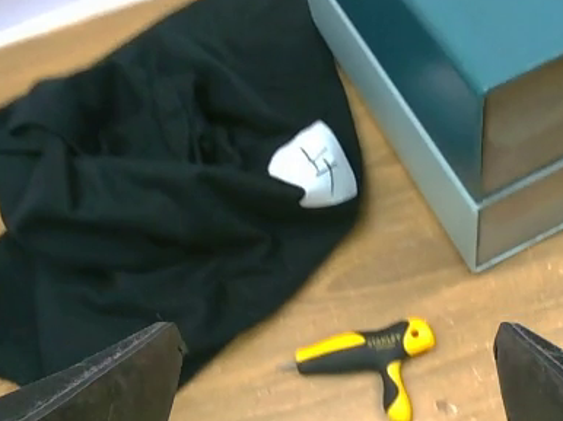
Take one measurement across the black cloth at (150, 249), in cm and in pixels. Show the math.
Actual size ≈ 19.4 cm
Endpoints: (56, 77), (210, 357)
Size in pixels = sqrt((210 - 56)^2 + (357 - 77)^2) = 320 px
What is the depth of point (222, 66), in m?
0.37
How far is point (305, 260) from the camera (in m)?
0.34
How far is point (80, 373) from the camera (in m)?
0.11
